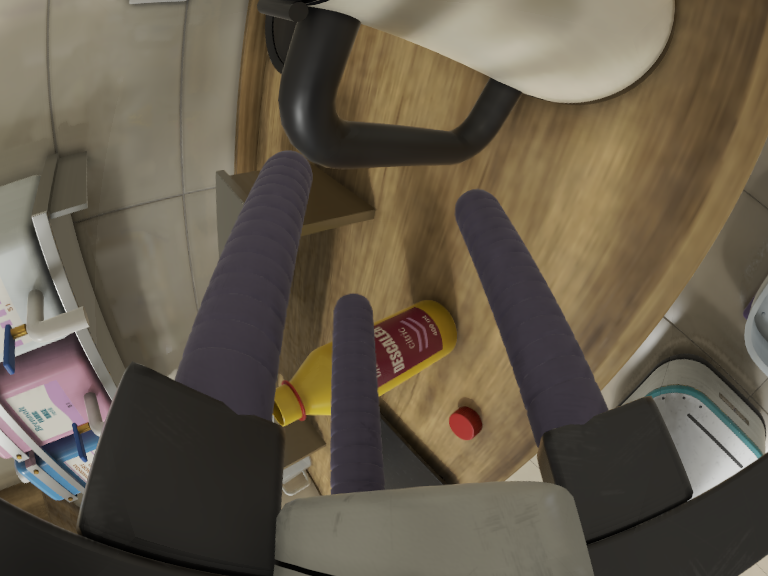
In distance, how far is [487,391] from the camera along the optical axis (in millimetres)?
351

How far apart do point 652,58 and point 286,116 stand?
0.661 feet

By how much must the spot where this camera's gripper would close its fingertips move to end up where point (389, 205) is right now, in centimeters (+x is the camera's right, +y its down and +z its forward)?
(1.0, -6.4, 24.2)

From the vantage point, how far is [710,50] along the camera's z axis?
0.123 metres

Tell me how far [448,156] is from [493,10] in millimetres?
110

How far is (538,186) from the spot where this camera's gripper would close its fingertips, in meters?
0.173

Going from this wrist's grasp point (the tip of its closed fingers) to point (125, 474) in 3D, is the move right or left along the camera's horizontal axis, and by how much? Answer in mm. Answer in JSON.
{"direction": "left", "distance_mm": 24}

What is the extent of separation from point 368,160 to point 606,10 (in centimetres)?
13.0

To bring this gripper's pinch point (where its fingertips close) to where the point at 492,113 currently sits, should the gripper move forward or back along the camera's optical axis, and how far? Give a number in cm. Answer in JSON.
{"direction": "forward", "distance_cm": 6.9}

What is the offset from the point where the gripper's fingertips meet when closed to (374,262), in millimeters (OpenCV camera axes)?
(-7, -6, 290)

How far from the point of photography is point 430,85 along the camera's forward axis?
293 millimetres

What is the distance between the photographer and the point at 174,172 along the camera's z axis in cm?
51.4

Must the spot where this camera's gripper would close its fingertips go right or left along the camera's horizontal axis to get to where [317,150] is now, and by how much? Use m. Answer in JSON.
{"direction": "left", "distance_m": 0.024}

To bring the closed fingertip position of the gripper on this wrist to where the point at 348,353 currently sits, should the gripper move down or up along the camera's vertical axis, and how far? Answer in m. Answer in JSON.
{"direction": "down", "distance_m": 0.047}

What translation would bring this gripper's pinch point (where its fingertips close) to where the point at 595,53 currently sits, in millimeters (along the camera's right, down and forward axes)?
(103, -86, -12)

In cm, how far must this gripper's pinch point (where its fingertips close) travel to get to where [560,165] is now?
17.3

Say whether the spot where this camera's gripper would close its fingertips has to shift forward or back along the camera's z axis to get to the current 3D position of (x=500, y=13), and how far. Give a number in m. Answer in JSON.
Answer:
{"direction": "back", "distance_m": 0.041}

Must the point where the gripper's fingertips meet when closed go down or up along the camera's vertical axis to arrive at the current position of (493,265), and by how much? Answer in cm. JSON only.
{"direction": "down", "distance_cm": 1.7}

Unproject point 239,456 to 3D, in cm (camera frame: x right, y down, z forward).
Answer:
(-1.9, 2.2, 4.2)

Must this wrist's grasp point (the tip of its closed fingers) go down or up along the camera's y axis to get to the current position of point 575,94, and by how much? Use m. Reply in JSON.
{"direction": "up", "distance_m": 0.090}
